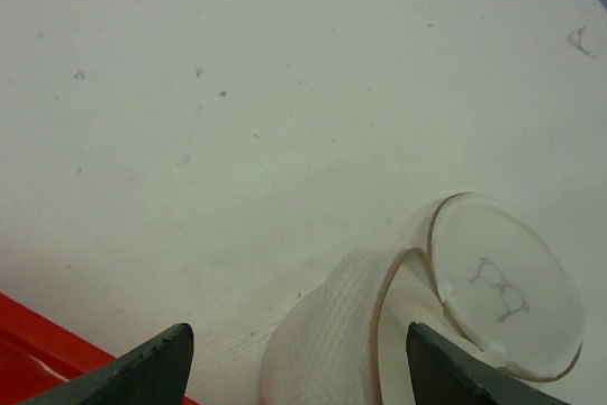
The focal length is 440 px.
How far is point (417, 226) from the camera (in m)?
0.37
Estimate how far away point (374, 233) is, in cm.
35.8
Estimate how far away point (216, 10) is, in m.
0.39
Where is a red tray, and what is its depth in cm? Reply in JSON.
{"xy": [11, 340], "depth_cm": 20.4}
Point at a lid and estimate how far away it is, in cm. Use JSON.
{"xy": [514, 298], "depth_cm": 36.4}
